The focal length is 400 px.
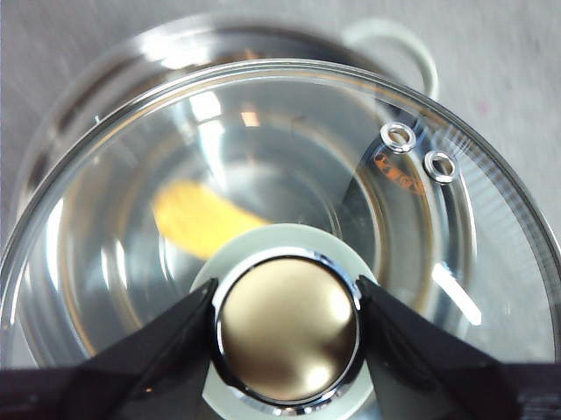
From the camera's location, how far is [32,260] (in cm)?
16.2

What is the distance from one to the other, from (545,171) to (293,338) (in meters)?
0.375

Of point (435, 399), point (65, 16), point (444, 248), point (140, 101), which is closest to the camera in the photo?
point (435, 399)

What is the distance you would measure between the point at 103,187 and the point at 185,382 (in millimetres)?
122

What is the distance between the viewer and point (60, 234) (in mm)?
172

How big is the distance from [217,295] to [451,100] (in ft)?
1.146

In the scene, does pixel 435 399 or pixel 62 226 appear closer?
pixel 435 399

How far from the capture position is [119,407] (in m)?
0.066

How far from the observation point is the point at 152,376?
79mm

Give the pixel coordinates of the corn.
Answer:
[202, 220]

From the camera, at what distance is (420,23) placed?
39.0cm

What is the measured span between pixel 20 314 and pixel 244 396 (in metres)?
0.114

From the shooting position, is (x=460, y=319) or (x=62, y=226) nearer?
(x=62, y=226)

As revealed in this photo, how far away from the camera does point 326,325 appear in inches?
4.09

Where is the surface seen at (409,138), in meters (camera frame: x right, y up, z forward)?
(0.056, 0.033, 0.181)

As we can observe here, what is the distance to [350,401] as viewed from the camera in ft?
0.375

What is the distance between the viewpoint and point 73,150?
6.57 inches

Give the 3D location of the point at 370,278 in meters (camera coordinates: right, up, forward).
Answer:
(0.028, -0.023, 0.132)
